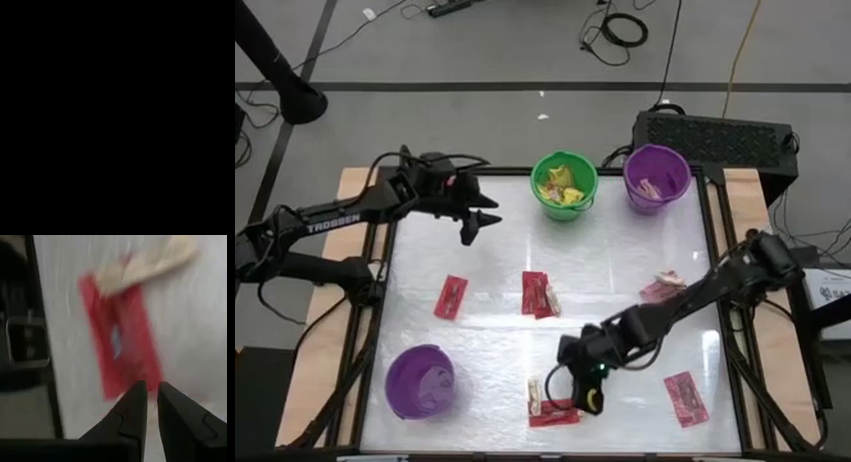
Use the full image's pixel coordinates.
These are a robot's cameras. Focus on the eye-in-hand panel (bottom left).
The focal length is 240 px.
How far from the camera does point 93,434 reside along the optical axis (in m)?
0.06

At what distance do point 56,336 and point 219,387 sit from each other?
0.16m

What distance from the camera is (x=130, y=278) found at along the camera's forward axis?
0.577 ft

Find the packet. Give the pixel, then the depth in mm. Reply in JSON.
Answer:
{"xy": [120, 344], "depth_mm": 197}

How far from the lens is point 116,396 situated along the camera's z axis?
0.20m

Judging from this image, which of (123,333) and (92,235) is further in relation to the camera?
(92,235)

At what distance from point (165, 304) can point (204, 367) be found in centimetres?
5.8

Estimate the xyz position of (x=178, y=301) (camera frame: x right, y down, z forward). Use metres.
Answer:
(0.051, -0.036, 0.180)

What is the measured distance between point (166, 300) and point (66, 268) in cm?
10.8

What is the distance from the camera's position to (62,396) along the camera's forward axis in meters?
0.24

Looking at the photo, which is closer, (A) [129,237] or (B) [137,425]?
(B) [137,425]

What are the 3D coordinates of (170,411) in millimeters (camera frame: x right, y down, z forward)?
(20, 22, 81)

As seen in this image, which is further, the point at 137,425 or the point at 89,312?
the point at 89,312

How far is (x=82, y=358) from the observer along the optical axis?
22.5 centimetres

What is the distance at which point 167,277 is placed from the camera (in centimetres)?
18.3

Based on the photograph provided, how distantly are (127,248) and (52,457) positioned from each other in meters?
0.20

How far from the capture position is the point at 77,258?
0.23 metres

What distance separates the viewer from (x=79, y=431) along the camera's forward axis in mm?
227
